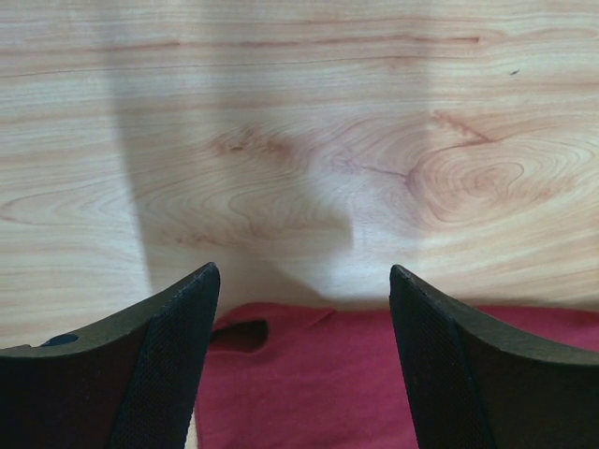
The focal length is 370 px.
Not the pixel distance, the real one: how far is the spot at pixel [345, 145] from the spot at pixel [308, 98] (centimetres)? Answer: around 2.5 centimetres
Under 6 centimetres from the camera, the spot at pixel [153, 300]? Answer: no
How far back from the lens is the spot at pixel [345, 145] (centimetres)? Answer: around 15.8 centimetres
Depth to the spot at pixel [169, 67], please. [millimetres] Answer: around 135 millimetres
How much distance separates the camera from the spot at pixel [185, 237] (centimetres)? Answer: around 15.5 centimetres
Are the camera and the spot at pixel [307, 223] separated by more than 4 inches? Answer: yes
